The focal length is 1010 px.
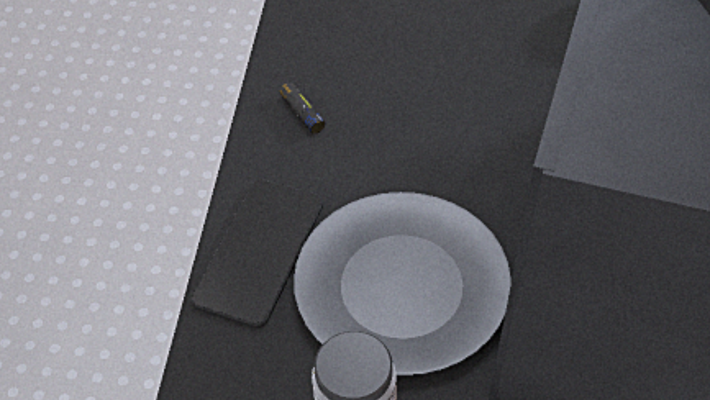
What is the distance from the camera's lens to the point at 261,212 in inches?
39.12

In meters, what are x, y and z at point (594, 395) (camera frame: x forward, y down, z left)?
(0.799, 0.156, -0.190)

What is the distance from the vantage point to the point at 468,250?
95.8cm

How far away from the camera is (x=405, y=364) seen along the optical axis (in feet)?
2.892

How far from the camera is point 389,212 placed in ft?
3.231

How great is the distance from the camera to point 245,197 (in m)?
1.005

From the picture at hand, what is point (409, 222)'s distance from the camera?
3.218 ft

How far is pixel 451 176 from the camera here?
1025 millimetres

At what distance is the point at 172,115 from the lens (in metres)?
2.216

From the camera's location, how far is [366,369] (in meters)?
0.788

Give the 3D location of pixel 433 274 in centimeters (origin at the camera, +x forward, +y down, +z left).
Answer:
(95.0, 7.1, -7.4)

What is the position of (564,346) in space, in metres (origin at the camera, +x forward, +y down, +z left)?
(0.755, 0.110, -0.157)
